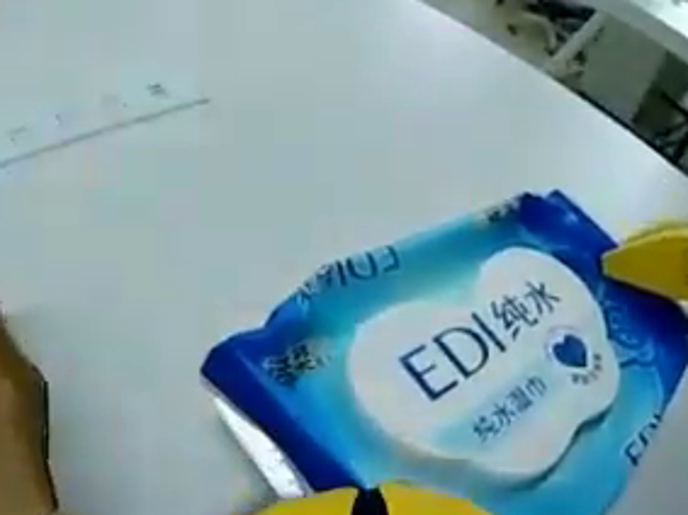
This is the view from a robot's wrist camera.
[INFO] depth to the surface at column 263, row 450: 8 inches
[INFO] depth to the surface at column 132, row 501: 7 inches
[INFO] depth to the surface at column 100, row 112: 15 inches
[INFO] depth to the surface at column 577, row 18: 124 inches
[INFO] depth to the surface at column 645, row 239: 7 inches
[INFO] depth to the surface at column 1, row 185: 12 inches
